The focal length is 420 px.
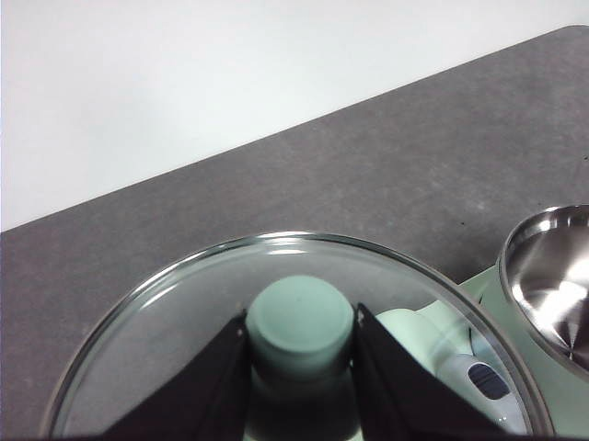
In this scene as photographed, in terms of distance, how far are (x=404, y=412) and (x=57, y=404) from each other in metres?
0.12

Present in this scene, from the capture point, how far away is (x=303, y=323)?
107 mm

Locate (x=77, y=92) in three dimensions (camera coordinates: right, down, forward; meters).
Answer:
(-0.252, -0.145, 0.473)

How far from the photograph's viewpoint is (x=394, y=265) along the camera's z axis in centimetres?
17.7

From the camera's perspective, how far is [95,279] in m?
0.47

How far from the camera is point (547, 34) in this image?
814 millimetres

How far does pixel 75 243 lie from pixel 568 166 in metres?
0.64

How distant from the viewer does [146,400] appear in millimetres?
77

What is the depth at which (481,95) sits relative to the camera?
0.69m

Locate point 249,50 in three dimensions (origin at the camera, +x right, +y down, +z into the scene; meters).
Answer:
(-0.067, -0.220, 0.543)

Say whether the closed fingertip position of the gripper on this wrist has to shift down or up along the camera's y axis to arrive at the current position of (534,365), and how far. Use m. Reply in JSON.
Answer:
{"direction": "down", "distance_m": 0.063}

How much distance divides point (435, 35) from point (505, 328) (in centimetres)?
55.7

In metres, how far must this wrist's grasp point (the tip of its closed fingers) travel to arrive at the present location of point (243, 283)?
0.06

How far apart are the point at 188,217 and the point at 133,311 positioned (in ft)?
1.26

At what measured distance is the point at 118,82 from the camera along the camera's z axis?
487mm

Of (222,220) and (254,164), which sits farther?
(254,164)

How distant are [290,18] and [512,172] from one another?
355 mm

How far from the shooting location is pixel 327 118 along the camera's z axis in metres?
0.67

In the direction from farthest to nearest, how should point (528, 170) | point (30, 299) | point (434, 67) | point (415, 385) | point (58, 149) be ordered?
point (434, 67)
point (528, 170)
point (58, 149)
point (30, 299)
point (415, 385)

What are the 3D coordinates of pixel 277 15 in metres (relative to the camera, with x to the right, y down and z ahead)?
(-0.030, -0.261, 0.531)

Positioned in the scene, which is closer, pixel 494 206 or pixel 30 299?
pixel 30 299

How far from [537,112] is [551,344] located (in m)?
0.51

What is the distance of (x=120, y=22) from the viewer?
450mm

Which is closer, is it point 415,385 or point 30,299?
point 415,385

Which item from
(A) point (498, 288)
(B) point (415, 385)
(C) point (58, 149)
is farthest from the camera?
(C) point (58, 149)

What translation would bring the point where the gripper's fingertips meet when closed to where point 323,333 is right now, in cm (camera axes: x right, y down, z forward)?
(0.4, -0.1, -1.9)

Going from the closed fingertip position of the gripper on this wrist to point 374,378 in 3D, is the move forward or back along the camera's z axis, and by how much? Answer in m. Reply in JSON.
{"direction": "back", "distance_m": 0.040}
